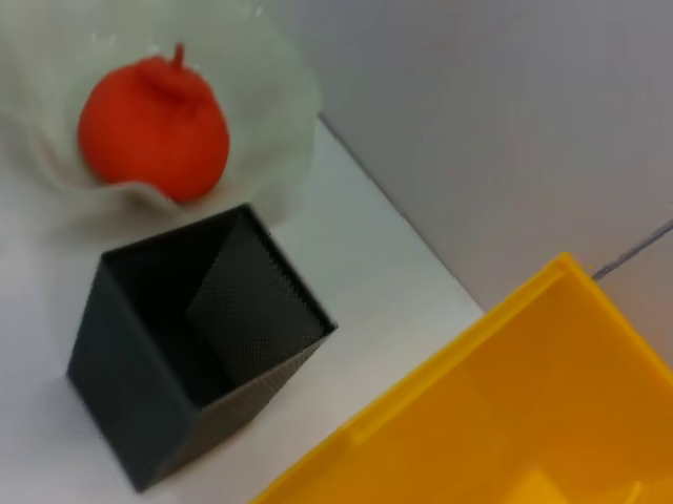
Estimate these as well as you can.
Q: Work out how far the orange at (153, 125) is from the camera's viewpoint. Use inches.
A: approximately 15 in
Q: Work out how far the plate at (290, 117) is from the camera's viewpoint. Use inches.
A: approximately 18 in
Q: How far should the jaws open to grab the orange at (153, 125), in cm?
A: approximately 8 cm
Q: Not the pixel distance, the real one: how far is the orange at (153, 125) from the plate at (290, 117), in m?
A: approximately 0.12 m
